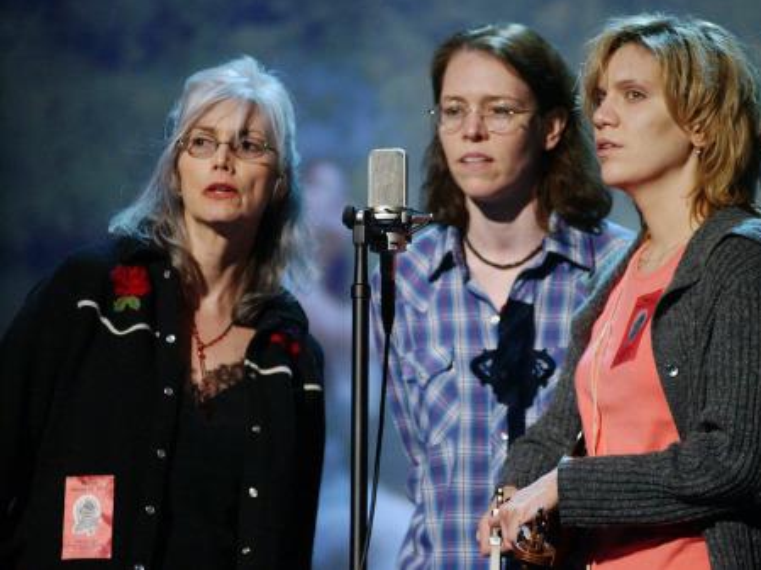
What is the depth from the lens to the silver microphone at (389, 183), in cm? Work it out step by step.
Edges: (389, 147), (389, 211)
True span parallel to the image plane ≈ 12.6 cm
Span in pixels = 211 - 147 = 64 px
Focal length ≈ 2740 px
Distance from the camera = focal length * true span / span in pixels = 2740 * 12.6 / 64 = 539.4 cm
